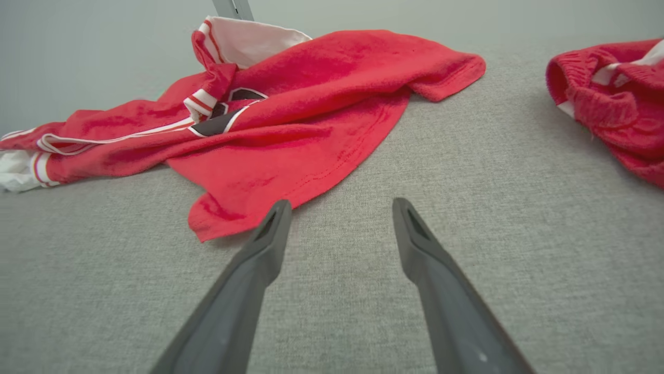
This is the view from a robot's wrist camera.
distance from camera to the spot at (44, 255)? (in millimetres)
179 millimetres.
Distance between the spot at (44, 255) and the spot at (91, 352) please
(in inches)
4.1 inches.
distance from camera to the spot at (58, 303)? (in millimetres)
152 millimetres.
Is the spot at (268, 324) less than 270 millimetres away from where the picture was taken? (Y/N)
Y.
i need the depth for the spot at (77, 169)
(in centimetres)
21.7 centimetres.
